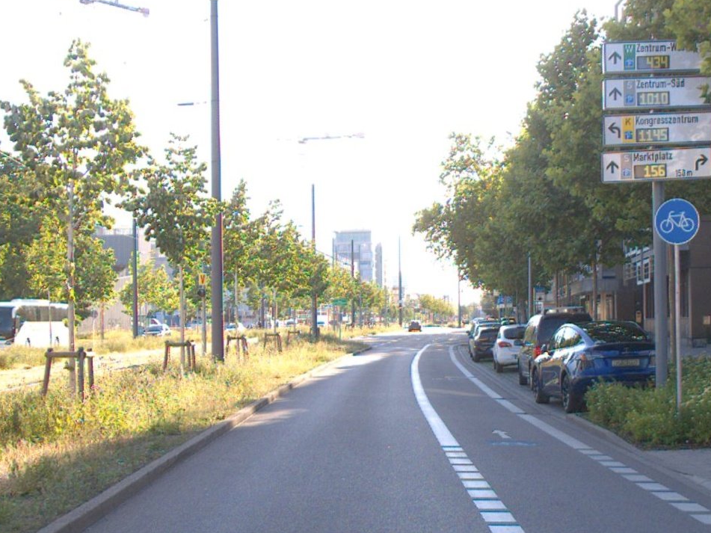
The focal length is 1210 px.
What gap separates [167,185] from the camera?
27.3 metres

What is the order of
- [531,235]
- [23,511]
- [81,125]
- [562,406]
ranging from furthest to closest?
[531,235], [562,406], [81,125], [23,511]

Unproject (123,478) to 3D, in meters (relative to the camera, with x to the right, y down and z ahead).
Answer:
(-2.05, 1.78, 10.68)

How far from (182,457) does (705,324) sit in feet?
144

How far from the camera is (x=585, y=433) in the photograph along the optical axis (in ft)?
58.0

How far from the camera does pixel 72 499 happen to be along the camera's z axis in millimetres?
9166

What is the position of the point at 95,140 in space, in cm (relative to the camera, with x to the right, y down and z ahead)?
(-363, -167, 1700)

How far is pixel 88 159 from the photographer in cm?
1783

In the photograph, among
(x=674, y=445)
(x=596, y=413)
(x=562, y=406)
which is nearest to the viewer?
(x=674, y=445)

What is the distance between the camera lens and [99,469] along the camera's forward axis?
1141 centimetres

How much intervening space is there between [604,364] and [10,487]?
13.7 meters

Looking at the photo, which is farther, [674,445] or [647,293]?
[647,293]

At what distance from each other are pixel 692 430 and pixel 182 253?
45.9 ft

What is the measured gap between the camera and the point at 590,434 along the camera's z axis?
17544mm

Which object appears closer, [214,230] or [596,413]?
[596,413]

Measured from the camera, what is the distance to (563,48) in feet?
125

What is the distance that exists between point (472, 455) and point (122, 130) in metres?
7.05

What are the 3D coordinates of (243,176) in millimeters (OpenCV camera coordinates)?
(-3550, -2706, 38482)

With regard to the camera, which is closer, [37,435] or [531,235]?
[37,435]

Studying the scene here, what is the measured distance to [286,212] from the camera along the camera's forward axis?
4935cm

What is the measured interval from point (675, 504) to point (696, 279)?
148 feet

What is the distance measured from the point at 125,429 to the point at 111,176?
339 cm

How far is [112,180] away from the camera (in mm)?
16900
